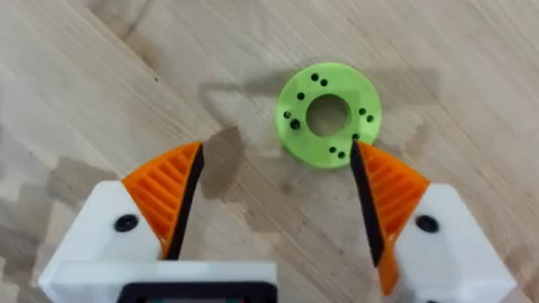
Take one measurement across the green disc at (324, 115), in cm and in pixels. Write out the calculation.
Actual span ≈ 9.0 cm
Edge pixels: (285, 148), (368, 80)
Span in the image = √((368 - 285)² + (148 - 80)²) = 107 px
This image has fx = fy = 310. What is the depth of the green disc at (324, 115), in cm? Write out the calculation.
Depth = focal length × actual span / span in the image = 310 × 9.0 / 107 = 26.1 cm
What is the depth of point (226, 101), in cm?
28.1
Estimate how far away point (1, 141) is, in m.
0.290
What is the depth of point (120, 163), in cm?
28.9
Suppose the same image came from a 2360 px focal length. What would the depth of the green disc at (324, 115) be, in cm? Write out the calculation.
Depth = focal length × actual span / span in the image = 2360 × 9.0 / 107 = 198.5 cm
